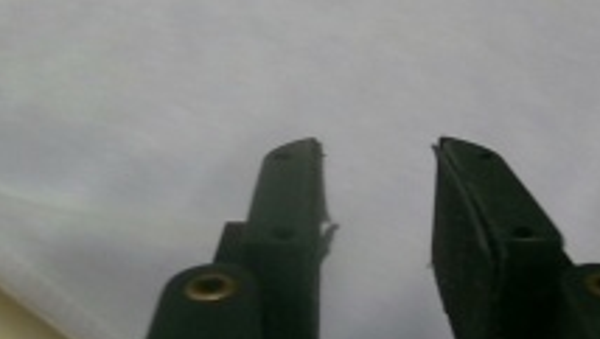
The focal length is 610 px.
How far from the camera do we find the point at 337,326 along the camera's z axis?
0.525ft

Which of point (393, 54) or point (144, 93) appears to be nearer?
point (144, 93)

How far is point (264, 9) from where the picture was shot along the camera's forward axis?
0.715 ft

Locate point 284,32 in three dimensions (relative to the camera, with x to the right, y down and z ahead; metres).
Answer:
(-0.005, -0.049, 0.215)

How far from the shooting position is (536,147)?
0.218m

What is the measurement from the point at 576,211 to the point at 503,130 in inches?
1.48

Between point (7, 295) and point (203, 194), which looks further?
point (203, 194)

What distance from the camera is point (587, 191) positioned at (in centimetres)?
21.1

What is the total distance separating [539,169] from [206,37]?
0.407 ft

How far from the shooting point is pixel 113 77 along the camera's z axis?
7.15 inches

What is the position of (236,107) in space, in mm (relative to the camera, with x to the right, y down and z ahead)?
(-19, -19, 188)

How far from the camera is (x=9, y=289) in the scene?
13.9cm

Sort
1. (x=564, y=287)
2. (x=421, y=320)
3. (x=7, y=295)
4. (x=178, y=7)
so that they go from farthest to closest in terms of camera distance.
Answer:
(x=178, y=7) > (x=421, y=320) > (x=7, y=295) > (x=564, y=287)

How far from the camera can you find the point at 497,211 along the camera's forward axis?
0.262 feet

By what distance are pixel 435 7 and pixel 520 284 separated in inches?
7.79

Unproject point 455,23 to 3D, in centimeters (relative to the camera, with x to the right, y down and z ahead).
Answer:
(6.4, -6.0, 24.8)

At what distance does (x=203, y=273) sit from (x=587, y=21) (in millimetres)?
265

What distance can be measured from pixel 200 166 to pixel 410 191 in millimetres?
66

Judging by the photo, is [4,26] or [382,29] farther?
[382,29]

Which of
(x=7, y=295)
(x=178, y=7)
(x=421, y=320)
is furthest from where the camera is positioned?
(x=178, y=7)

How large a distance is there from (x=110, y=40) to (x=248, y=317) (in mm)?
145

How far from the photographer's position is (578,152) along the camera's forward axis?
22.2 centimetres

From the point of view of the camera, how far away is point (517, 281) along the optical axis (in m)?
0.072
